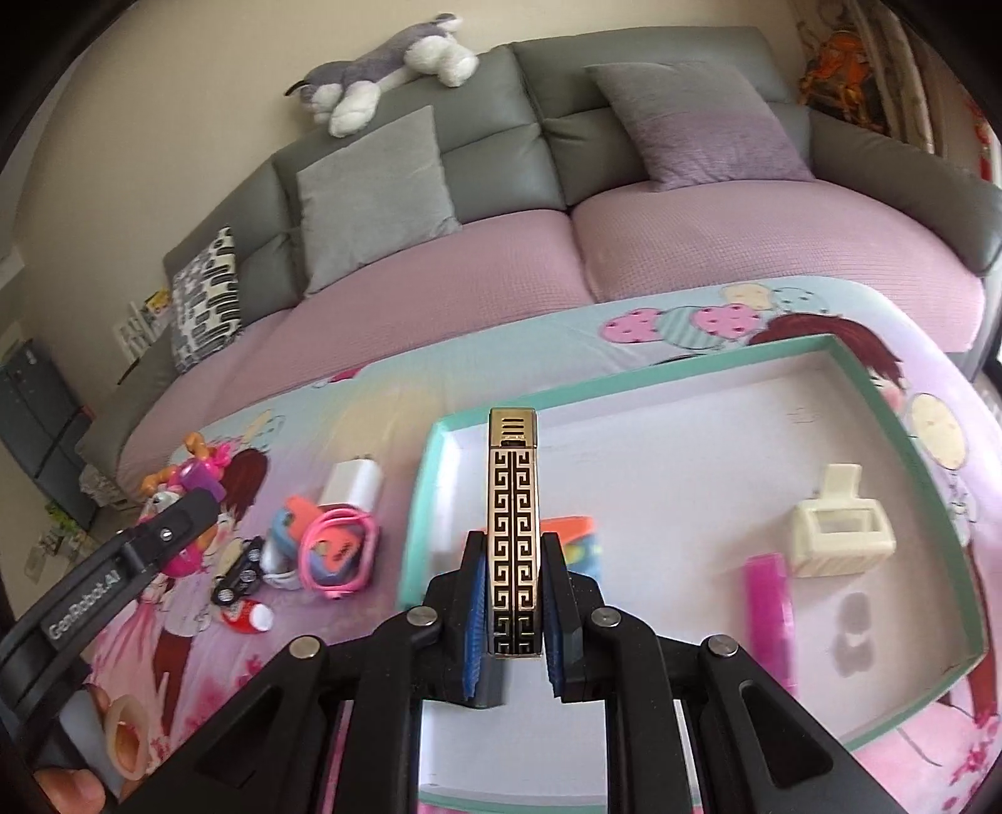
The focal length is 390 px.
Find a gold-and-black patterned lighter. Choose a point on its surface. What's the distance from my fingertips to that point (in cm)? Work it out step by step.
Where the fingertips would meet: at (511, 548), depth ≈ 12.9 cm
Gold-and-black patterned lighter: at (513, 515), depth ≈ 11.4 cm
Ahead = object depth - fingertip depth = 11.4 - 12.9 = -1.5 cm
Right of the fingertips ≈ 0.0 cm
Down from the fingertips ≈ -1.5 cm
Total distance = sqrt(ahead^2 + right^2 + down^2) = sqrt((-1.5)^2 + 0.0^2 + (-1.5)^2) = 2.1 cm
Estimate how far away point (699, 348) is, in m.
0.266
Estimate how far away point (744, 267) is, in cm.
35.7
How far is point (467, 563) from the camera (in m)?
0.102
